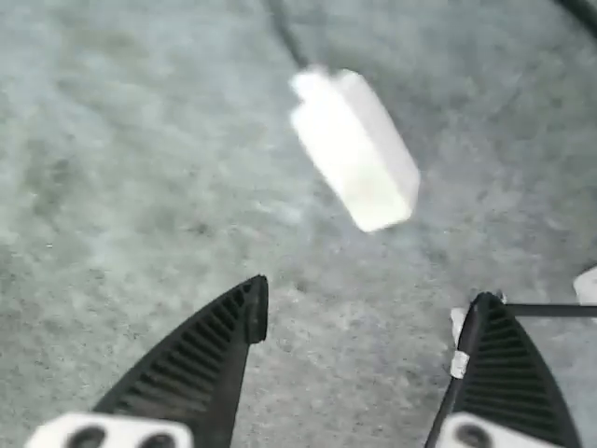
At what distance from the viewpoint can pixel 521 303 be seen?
0.201 metres

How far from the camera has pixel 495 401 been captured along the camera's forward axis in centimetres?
8.4

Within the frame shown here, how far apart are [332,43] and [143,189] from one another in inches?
3.80

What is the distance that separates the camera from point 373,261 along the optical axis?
0.191m

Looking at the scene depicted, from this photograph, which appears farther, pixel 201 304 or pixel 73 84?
pixel 201 304

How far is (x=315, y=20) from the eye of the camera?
0.485ft

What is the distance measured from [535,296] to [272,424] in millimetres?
155

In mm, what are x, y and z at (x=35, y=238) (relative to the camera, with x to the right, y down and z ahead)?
(-122, 6, 189)

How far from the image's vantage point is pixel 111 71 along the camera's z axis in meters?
0.157

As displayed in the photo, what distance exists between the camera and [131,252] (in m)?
0.191

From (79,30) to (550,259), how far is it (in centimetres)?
21.2

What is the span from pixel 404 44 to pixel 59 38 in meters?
0.124

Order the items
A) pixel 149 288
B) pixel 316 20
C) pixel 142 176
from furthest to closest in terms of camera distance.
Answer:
pixel 149 288 → pixel 142 176 → pixel 316 20

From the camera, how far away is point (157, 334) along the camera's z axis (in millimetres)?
213

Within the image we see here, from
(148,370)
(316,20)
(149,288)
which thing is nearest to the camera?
(148,370)

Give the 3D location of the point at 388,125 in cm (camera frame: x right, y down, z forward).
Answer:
(3.0, -3.7, 15.9)

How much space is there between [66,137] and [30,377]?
0.469ft

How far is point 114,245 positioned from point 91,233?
0.011m

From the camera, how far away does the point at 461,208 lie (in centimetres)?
17.9

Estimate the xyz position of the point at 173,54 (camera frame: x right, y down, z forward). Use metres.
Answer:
(-0.049, -0.062, 0.154)

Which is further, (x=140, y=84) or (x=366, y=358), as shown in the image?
(x=366, y=358)

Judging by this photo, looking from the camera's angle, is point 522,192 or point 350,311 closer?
point 522,192

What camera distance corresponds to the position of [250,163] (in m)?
0.171
